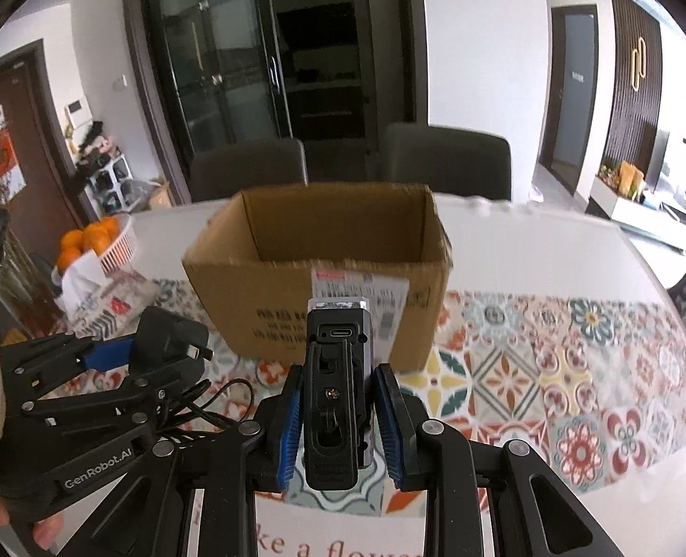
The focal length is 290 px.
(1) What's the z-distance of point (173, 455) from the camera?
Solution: 58 mm
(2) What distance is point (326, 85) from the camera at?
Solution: 2658 mm
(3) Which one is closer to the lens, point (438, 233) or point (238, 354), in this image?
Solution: point (438, 233)
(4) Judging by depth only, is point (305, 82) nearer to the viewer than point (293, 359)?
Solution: nope
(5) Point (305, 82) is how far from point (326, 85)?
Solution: 261 mm
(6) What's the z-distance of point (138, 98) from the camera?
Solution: 1164 mm
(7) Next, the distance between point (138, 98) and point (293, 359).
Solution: 1872 mm
